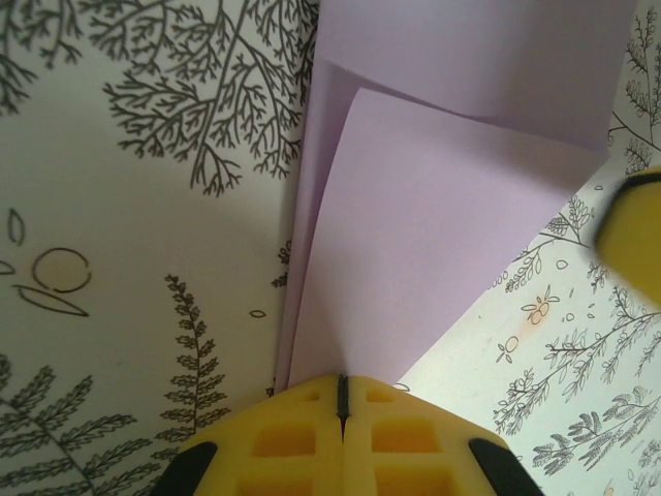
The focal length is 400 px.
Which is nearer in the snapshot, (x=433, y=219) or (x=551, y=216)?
(x=433, y=219)

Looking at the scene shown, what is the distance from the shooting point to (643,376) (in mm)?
188

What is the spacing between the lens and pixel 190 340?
74mm

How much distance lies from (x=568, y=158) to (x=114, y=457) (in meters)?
0.135

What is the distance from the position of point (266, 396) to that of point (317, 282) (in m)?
0.027

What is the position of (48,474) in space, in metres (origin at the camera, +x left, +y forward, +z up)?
(0.048, 0.067, -0.038)

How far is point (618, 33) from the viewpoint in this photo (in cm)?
11.5

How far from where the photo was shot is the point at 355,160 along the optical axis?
0.269 ft

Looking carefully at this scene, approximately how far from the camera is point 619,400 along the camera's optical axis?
0.591ft

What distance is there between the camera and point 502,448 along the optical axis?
0.202 ft

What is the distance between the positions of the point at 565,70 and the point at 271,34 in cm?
8.5

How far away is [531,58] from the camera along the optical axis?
10.0 centimetres

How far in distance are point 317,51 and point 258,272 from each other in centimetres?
4.2

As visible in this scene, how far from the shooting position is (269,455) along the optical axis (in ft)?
0.237

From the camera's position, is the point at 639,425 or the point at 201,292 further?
the point at 639,425

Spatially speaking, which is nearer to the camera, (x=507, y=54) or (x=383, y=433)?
(x=383, y=433)

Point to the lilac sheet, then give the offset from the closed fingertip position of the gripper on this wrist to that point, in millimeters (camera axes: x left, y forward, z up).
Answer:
(434,227), offset (-22, 3, 39)

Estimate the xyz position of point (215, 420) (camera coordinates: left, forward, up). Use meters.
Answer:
(0.024, 0.081, -0.035)
